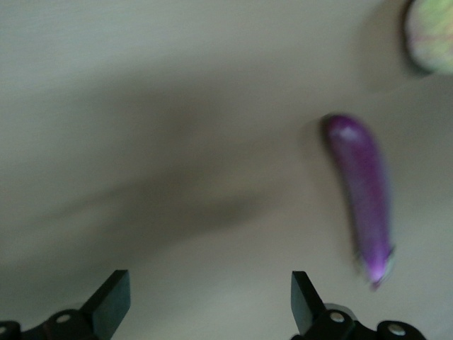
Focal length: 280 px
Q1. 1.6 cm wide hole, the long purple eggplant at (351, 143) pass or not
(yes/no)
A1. no

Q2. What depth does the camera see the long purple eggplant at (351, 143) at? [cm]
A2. 23.8 cm

